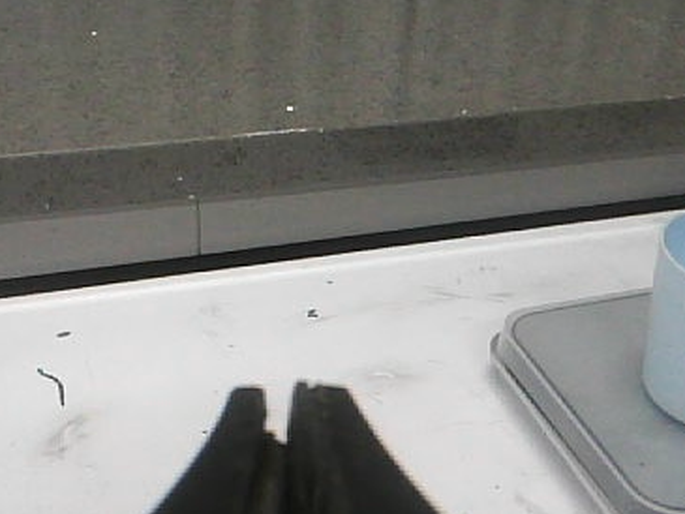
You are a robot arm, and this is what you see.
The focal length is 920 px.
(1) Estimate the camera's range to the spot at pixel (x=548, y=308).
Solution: roughly 506 mm
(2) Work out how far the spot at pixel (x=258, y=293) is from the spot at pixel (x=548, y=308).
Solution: roughly 175 mm
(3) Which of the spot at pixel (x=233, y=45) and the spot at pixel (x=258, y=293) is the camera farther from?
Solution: the spot at pixel (x=233, y=45)
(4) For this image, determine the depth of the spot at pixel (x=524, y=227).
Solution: roughly 651 mm
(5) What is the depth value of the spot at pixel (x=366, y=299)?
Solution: roughly 569 mm
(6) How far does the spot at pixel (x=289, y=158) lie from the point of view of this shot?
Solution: roughly 557 mm
